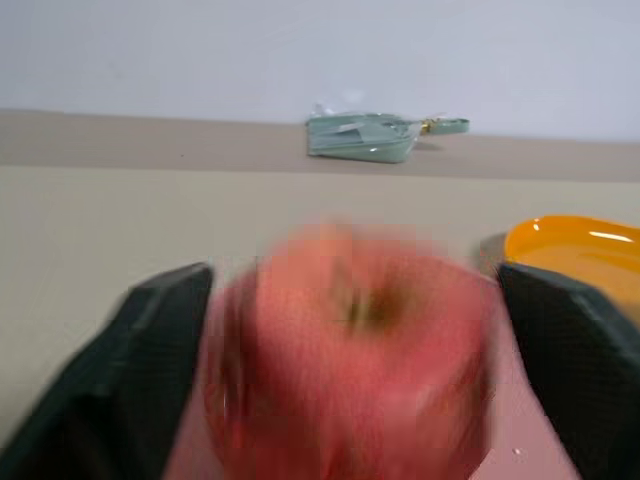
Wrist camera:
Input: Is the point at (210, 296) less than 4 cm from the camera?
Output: nope
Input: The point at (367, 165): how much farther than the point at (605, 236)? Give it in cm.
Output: 12.2
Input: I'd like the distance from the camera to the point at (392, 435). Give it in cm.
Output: 7.4
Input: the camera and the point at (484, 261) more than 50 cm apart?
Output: nope
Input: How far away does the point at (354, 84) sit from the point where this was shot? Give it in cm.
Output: 52.6
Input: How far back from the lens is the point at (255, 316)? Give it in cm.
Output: 8.9
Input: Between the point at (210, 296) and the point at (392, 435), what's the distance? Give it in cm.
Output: 4.7
